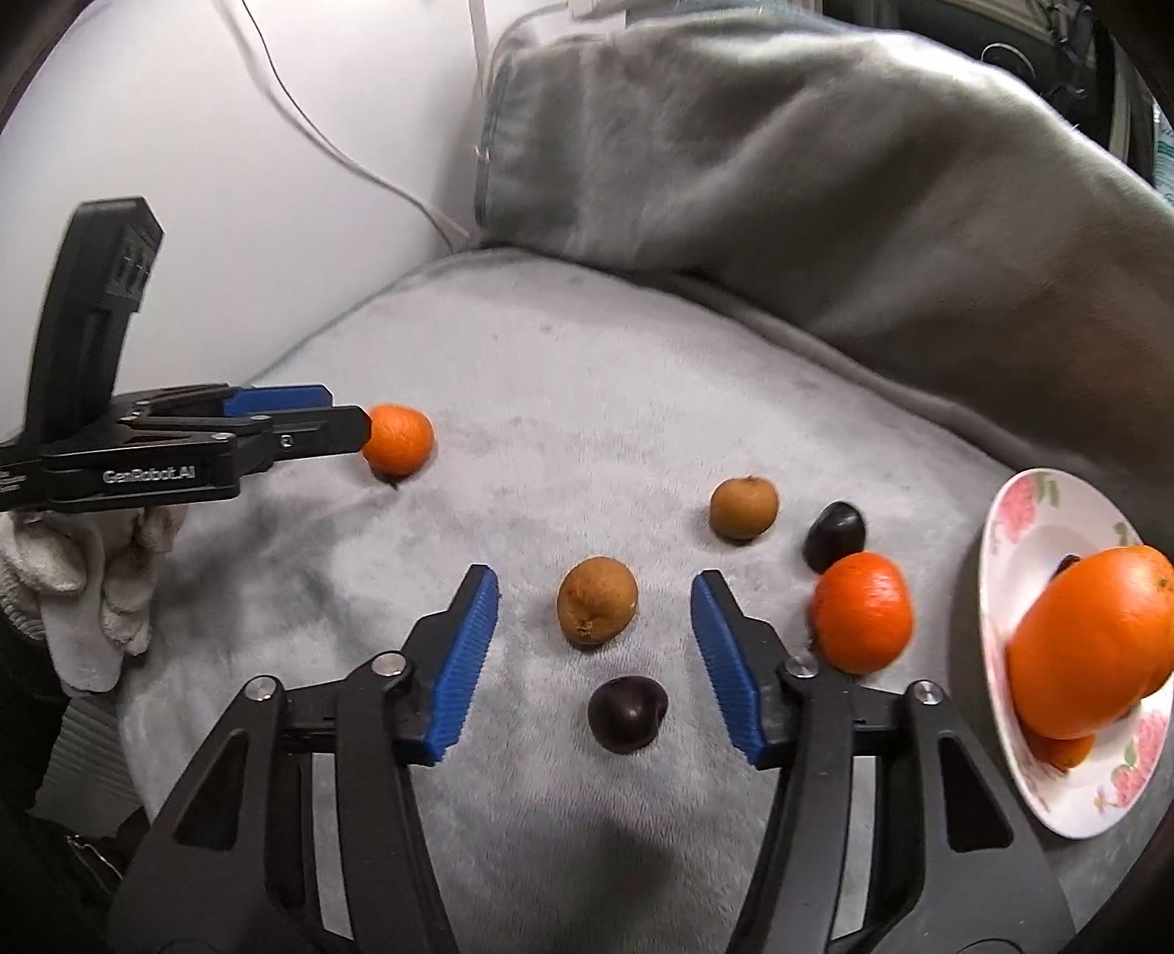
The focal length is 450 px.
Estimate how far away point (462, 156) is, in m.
0.337
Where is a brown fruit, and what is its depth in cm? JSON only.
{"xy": [596, 594], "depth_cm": 13.6}
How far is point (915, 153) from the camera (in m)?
0.137
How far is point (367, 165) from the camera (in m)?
0.281
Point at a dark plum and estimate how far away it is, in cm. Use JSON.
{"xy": [625, 710], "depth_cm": 11.5}
